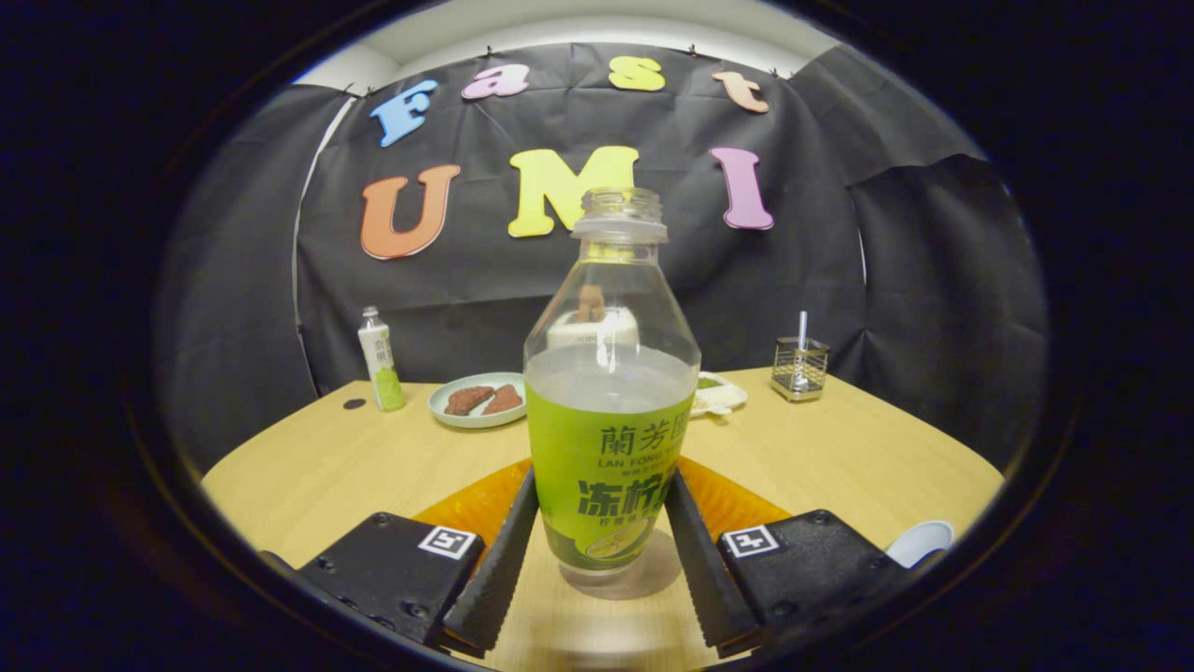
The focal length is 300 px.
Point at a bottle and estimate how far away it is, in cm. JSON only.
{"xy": [611, 353], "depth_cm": 8.7}
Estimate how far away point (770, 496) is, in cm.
21.4
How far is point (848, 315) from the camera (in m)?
0.694
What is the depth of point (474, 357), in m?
0.661
